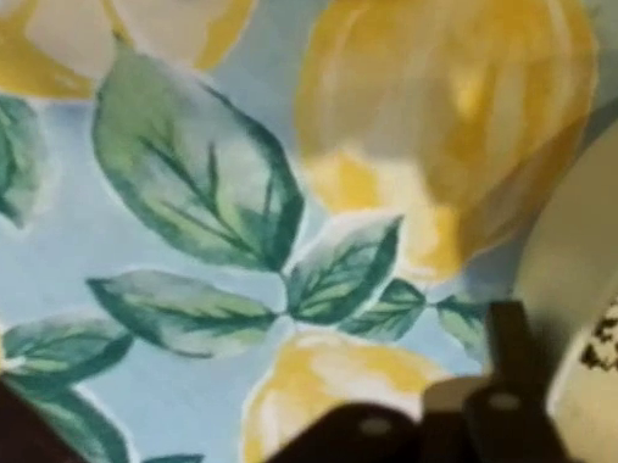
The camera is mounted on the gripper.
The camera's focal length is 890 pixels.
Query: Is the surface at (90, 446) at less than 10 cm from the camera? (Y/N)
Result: N
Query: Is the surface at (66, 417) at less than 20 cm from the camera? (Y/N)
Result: N
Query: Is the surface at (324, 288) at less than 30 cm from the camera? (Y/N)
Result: Y
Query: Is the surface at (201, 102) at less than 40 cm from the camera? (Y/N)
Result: Y
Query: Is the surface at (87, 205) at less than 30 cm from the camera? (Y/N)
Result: Y
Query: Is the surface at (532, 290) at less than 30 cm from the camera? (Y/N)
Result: Y
